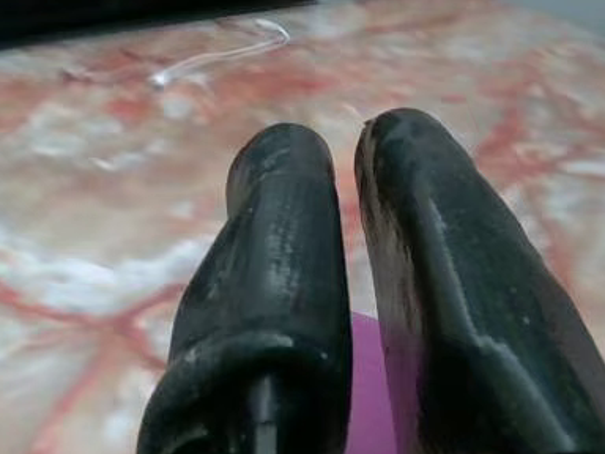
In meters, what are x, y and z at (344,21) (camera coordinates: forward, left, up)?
(0.829, -0.055, 0.273)

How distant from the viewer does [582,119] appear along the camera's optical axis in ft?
1.706

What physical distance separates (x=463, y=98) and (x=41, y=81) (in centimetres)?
44.9

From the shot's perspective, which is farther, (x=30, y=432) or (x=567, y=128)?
(x=567, y=128)

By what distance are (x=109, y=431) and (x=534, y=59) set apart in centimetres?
56.7

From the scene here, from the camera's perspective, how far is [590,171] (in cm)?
44.4

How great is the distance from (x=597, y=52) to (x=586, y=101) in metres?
0.139

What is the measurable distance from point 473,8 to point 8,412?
780mm

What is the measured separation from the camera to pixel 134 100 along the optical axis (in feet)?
1.984

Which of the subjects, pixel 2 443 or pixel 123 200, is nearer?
pixel 2 443

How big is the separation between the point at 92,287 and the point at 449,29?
57.9 centimetres

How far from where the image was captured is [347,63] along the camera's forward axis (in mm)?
667

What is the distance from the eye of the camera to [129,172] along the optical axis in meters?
0.471

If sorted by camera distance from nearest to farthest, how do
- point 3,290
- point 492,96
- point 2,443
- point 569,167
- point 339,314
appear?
point 339,314 → point 2,443 → point 3,290 → point 569,167 → point 492,96

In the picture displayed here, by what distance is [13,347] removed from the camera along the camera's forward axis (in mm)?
312

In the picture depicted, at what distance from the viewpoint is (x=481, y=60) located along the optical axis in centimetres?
65.5

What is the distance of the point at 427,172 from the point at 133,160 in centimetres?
43.8

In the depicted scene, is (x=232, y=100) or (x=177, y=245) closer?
(x=177, y=245)

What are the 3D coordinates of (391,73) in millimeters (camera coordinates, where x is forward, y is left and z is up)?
(635, -89, 155)

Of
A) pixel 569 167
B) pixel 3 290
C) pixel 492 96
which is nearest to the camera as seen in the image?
pixel 3 290

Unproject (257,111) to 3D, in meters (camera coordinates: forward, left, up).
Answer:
(0.565, 0.040, 0.105)

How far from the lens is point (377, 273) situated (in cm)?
8.6

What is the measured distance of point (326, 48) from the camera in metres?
0.725
